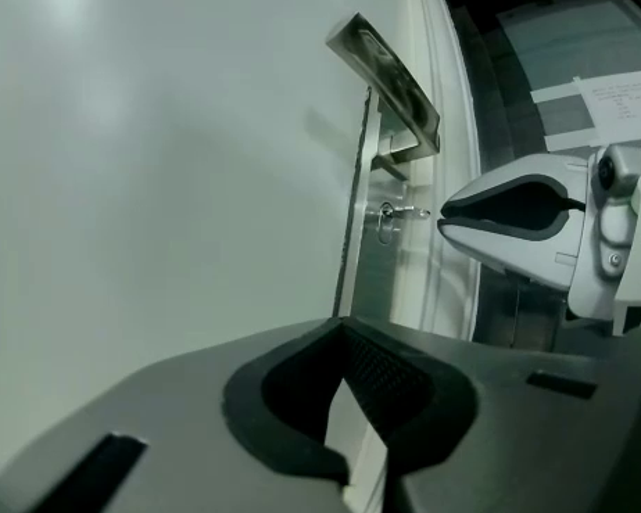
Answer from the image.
Q: distance camera the surface at x=210, y=293
A) 2.4 in
B) 4.4 in
C) 0.7 in
D) 1.3 in
A: B
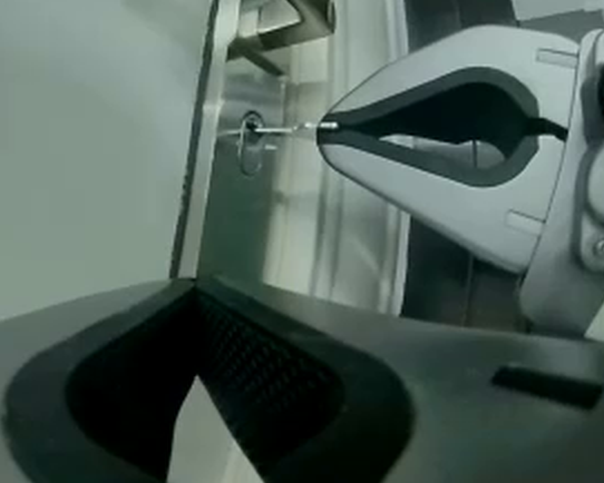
Q: distance camera the surface at x=41, y=5
A) 3.0 in
B) 2.1 in
A: A
